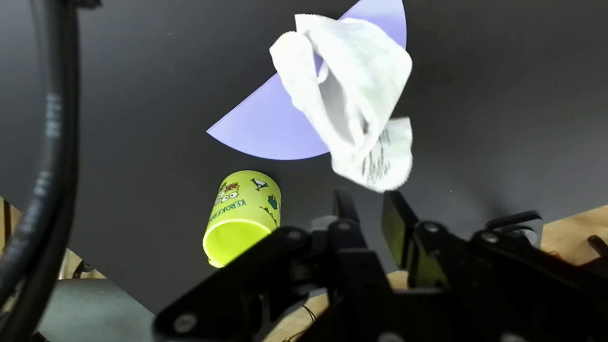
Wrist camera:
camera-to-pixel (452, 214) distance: 51.4 cm.
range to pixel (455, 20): 35.6 cm.
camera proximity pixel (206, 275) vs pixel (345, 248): Pixel (345, 248).
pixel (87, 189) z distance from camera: 47.4 cm.
